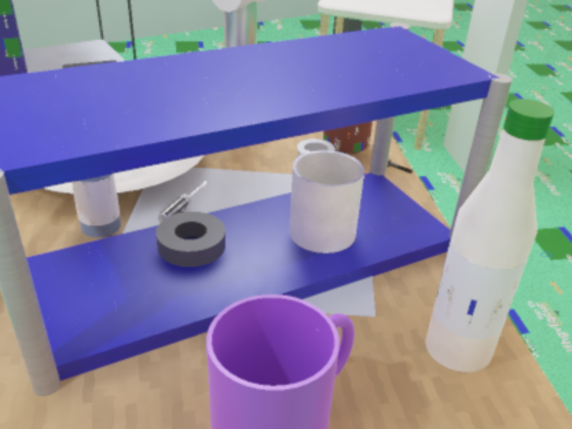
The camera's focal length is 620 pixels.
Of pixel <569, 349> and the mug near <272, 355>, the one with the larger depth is pixel <569, 349>.
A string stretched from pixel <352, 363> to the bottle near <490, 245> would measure 16cm.
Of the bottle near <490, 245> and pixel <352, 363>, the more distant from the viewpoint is pixel <352, 363>.
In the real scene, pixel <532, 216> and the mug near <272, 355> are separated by 22cm, point to point.
